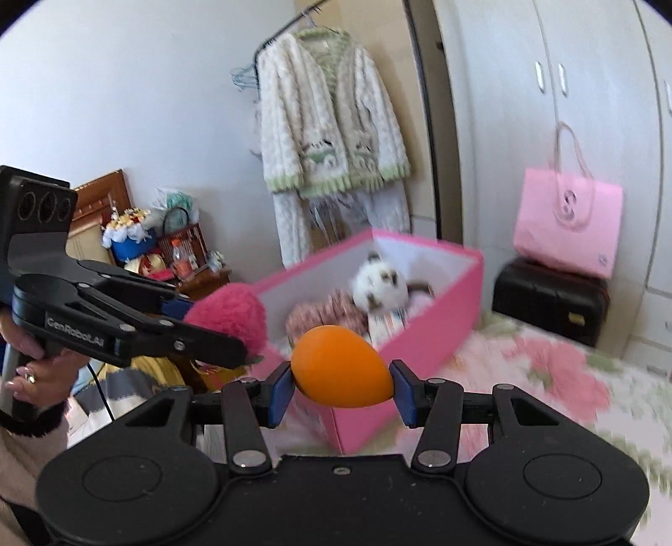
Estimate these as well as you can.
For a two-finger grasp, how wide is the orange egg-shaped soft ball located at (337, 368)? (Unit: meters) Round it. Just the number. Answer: 0.04
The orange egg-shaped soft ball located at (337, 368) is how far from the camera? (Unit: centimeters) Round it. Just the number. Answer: 13
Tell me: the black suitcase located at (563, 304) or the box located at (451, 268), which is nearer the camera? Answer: box
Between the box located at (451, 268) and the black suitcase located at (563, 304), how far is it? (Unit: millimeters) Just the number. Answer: 507
